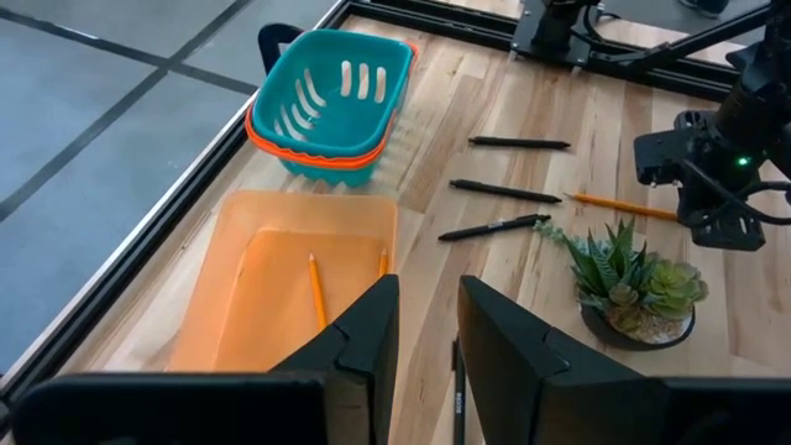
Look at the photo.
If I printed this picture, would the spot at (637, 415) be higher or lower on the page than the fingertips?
lower
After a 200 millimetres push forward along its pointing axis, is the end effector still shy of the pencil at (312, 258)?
yes
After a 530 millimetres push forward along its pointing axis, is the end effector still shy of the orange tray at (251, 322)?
no
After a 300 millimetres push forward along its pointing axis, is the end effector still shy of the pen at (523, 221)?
yes
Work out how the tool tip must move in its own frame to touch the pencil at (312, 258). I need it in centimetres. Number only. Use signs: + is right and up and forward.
(-11.0, -13.7, +32.1)
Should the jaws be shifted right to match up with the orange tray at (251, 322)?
no
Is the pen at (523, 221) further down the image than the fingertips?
no
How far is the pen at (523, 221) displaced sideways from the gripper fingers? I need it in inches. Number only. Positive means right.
+5.6
